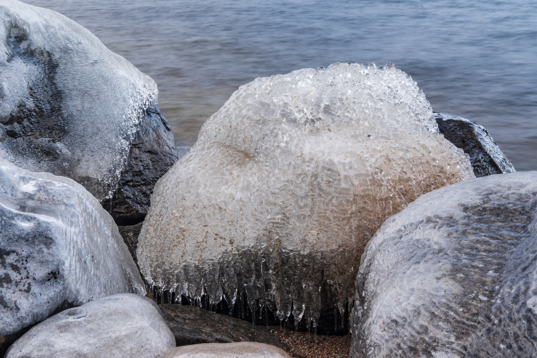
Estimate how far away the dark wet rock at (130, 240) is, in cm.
424.6
